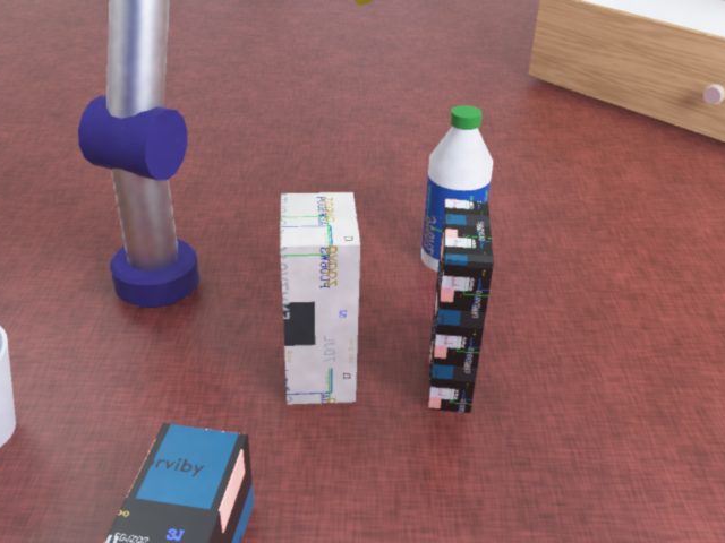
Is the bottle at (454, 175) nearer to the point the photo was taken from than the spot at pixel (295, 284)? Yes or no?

no

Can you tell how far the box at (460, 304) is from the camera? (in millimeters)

around 595 millimetres

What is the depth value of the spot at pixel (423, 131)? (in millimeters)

around 1126 millimetres

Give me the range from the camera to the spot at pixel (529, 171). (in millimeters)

around 1033 millimetres

